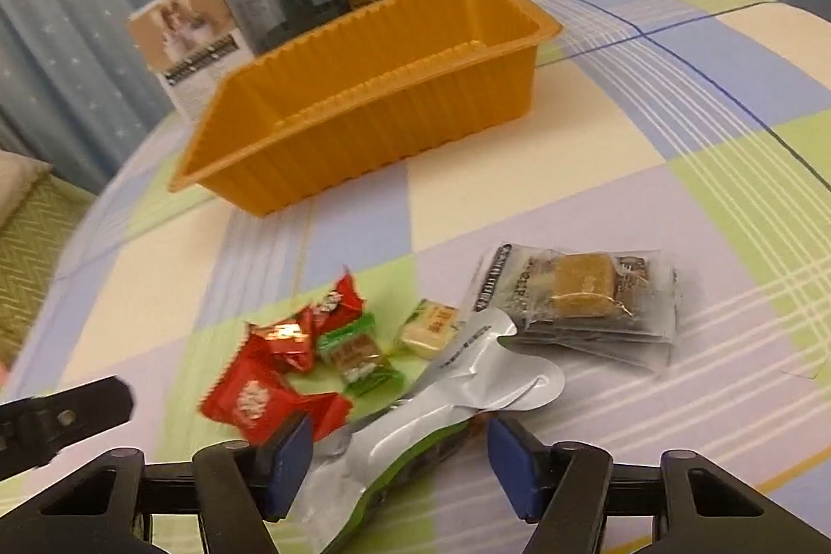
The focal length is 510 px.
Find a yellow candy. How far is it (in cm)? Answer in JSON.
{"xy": [432, 330], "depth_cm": 21.1}
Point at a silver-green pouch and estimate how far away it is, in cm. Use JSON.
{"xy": [435, 429], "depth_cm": 16.3}
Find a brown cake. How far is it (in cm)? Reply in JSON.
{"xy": [588, 298], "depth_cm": 16.4}
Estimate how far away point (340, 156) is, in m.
0.325
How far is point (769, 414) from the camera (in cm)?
13.7
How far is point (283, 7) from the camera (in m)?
0.555
